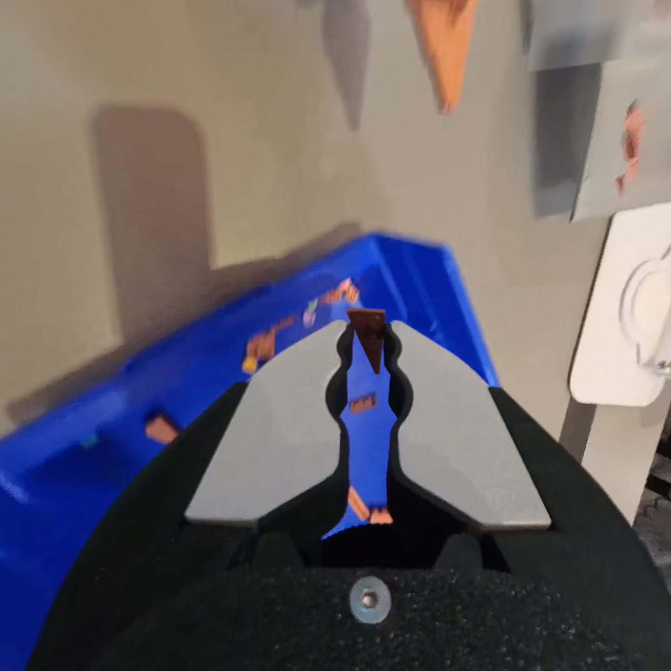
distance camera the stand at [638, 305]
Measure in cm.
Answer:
33.8 centimetres
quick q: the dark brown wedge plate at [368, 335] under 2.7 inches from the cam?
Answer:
No
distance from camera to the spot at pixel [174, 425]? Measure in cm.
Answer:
22.9 centimetres
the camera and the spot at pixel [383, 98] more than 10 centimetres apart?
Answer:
Yes
